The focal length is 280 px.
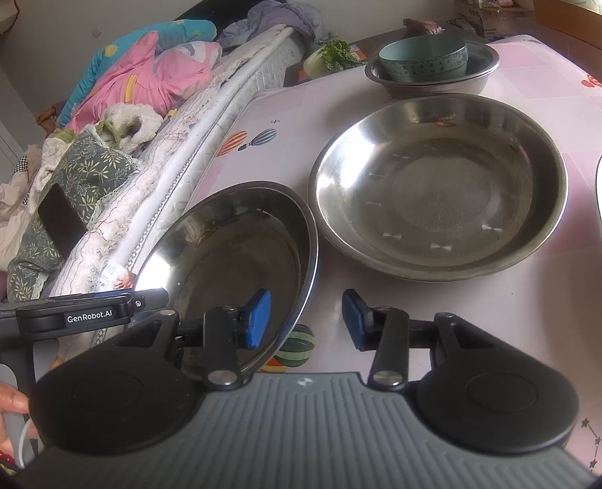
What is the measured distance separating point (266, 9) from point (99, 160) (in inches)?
54.32

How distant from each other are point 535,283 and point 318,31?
1530mm

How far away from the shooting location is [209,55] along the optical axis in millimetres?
915

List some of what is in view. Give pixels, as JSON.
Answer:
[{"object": "teal bowl", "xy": [423, 58]}]

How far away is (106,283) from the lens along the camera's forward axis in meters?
0.311

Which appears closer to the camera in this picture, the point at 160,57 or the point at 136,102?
the point at 136,102

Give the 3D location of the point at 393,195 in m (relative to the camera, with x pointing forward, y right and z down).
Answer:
(0.219, 0.072, -0.027)

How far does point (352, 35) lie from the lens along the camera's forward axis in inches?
57.62

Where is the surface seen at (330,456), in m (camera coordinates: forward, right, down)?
(0.035, 0.004, 0.037)

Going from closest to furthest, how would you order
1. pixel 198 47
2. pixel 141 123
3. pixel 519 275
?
pixel 519 275, pixel 141 123, pixel 198 47

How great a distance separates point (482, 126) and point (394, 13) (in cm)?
170.1

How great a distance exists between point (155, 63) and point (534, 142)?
99.3cm

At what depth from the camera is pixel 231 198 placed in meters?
0.231

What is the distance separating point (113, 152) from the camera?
437mm

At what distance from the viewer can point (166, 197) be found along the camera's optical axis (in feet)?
1.517

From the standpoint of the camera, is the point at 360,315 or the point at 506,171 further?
the point at 506,171

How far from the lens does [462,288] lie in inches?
5.94

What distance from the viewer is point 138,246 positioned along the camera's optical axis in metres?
0.397
